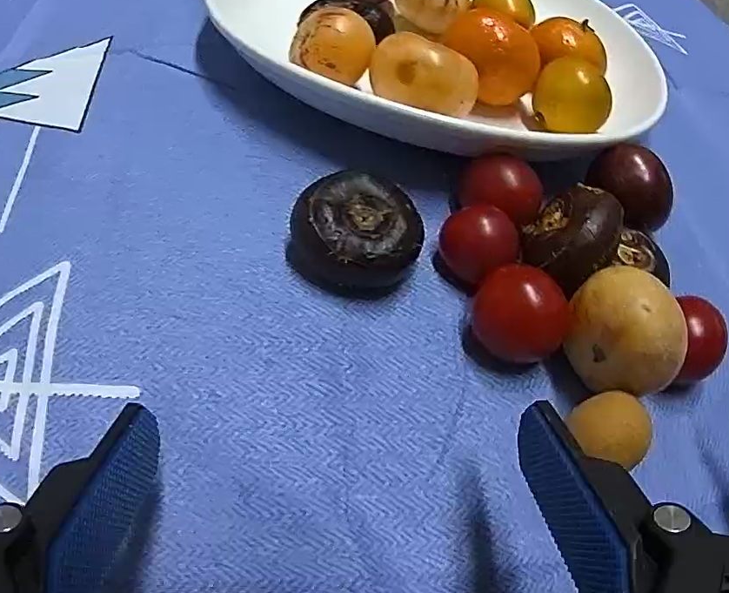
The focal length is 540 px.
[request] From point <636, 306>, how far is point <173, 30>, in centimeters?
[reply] 27.2 cm.
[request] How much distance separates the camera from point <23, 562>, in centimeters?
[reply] 6.2 cm.
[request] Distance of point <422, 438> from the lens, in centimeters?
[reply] 15.1 cm.
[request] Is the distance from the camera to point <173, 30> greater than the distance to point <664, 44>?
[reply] No.
